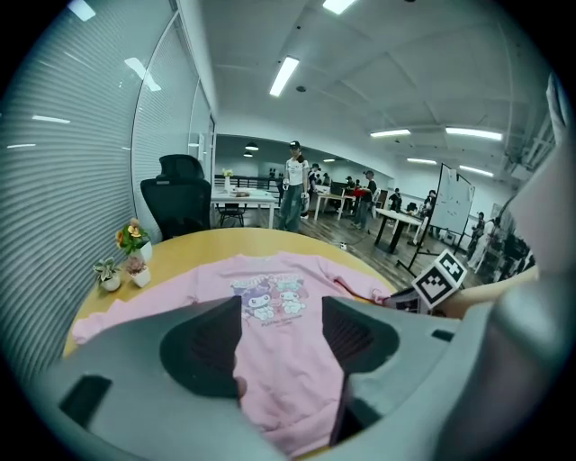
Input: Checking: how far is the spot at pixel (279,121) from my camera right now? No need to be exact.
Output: 3.2 m
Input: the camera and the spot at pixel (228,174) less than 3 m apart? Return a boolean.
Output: true
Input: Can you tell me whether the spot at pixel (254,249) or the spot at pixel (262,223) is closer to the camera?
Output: the spot at pixel (254,249)
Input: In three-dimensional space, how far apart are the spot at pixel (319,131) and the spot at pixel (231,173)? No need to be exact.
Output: 3.3 m
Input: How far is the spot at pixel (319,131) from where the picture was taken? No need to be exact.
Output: 3.6 m
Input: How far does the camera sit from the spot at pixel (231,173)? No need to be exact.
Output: 2.1 m
